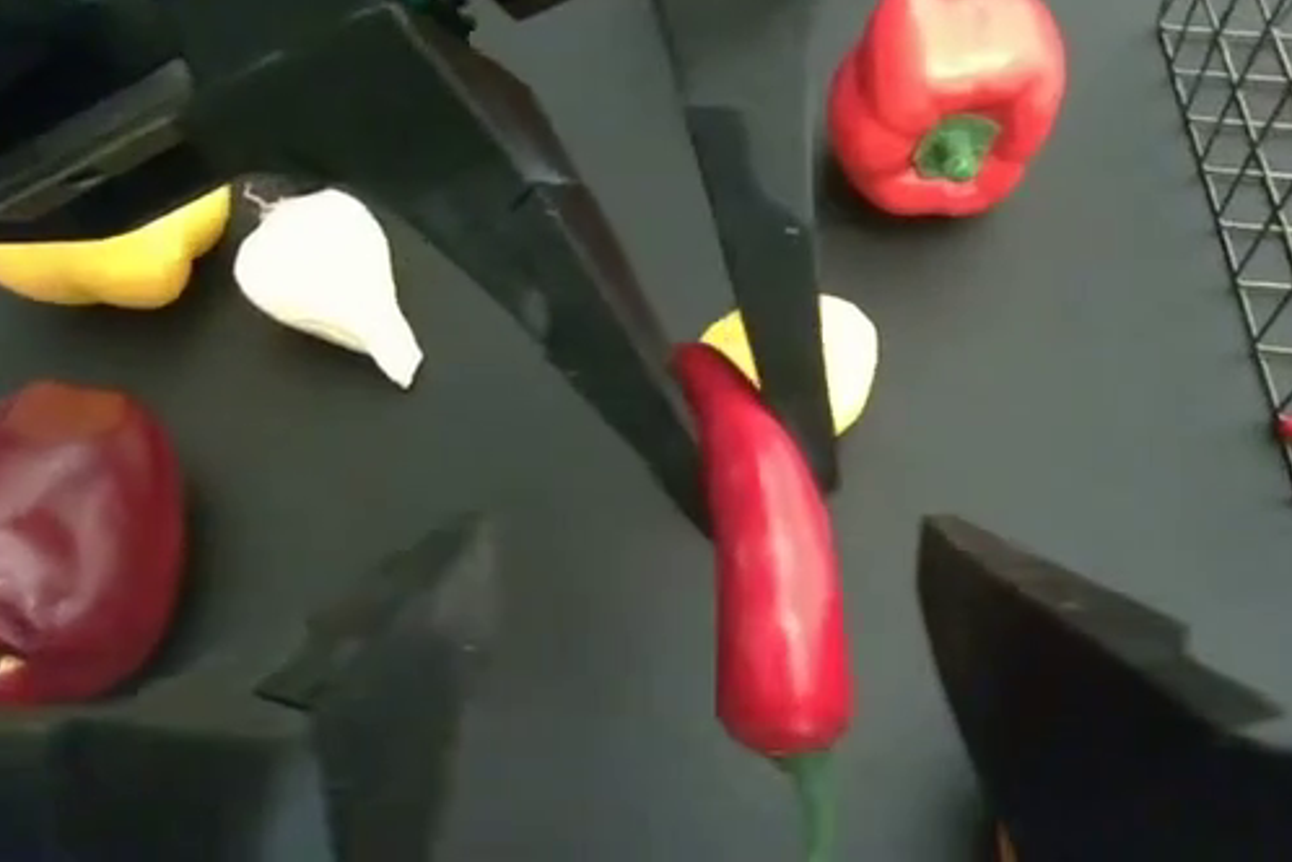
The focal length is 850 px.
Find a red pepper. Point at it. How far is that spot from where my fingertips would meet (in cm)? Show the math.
Where the fingertips would meet: at (723, 543), depth ≈ 10.9 cm
Red pepper: at (950, 81), depth ≈ 27.0 cm
Ahead = object depth − fingertip depth = 27.0 − 10.9 = 16.1 cm
Right of the fingertips ≈ 8.9 cm
Down from the fingertips ≈ -12.0 cm
Total distance = √(ahead² + right² + down²) = √(16.1² + 8.9² + (-12.0)²) = 22.0 cm
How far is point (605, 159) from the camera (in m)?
0.34
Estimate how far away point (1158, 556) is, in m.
0.27
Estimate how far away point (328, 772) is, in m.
0.06
